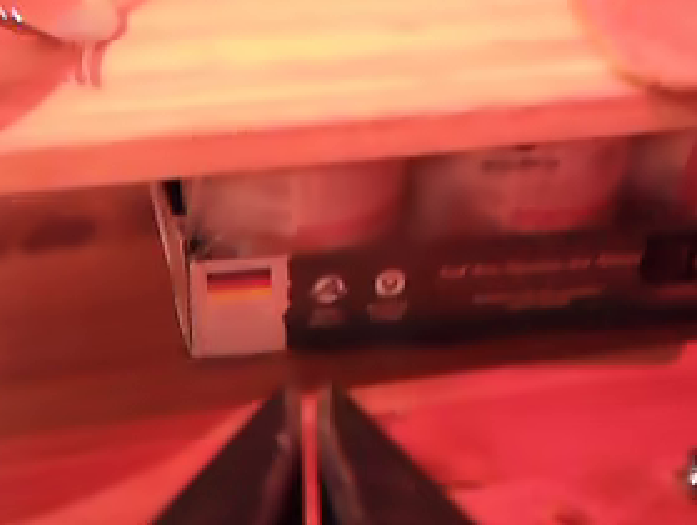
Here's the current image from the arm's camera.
**Which is the closer of the two, point (113, 138) or point (16, 418)?**
Comparing how far point (113, 138) and point (16, 418) are from the camera, the nearer is point (113, 138).

**Which is the closer of the two, point (545, 306) or point (141, 506)?**
Comparing how far point (545, 306) and point (141, 506) are from the camera, the nearer is point (141, 506).

**Which is the closer of the two, point (178, 141) or point (610, 36)?**
Comparing how far point (178, 141) and point (610, 36) are from the camera, the nearer is point (178, 141).

**Report the depth value at point (593, 258).**
From the lens, point (593, 258) is about 50.4 centimetres away.

**Say how far point (113, 138) is from point (16, 418).**
The distance of point (113, 138) from point (16, 418) is about 14.9 centimetres.

**Using depth, how far is point (593, 258) from point (178, 141)?**
The direct distance between point (593, 258) and point (178, 141) works out to 21.2 centimetres.

**Distance of point (141, 506) relative to point (545, 306)?**
Point (545, 306) and point (141, 506) are 20.2 centimetres apart.

